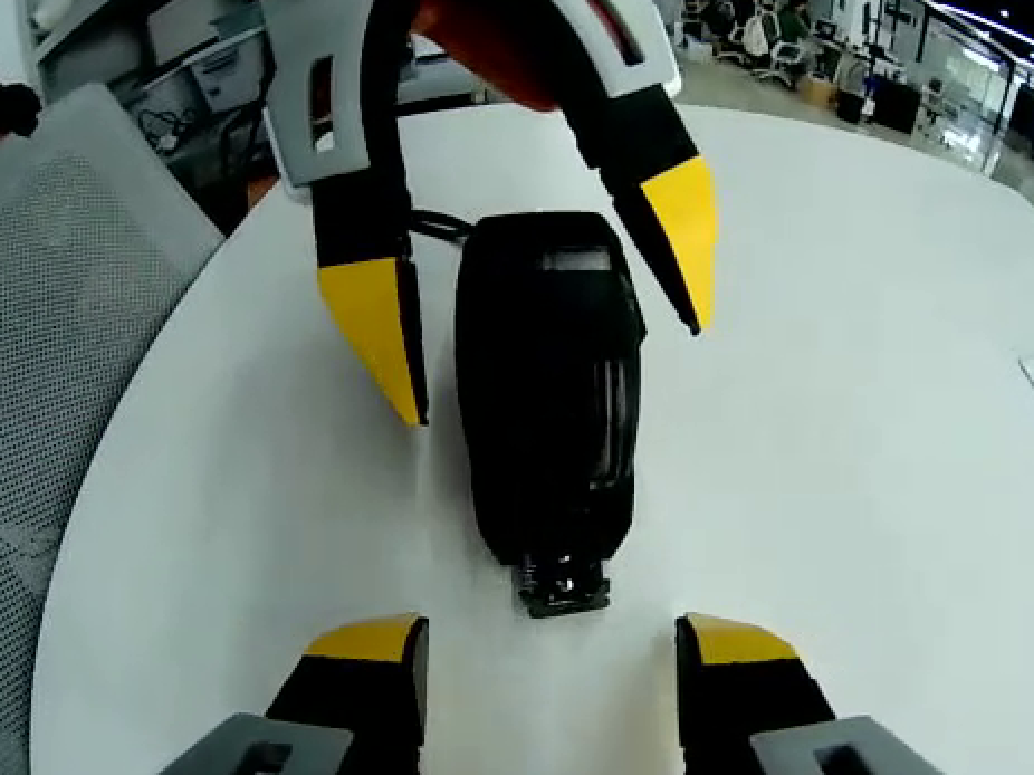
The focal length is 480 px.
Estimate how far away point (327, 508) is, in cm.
15.8
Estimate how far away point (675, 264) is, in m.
0.117
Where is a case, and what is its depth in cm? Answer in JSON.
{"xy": [552, 389], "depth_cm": 10.8}
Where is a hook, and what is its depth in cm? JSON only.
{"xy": [563, 584], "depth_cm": 12.5}
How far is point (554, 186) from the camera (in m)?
0.310
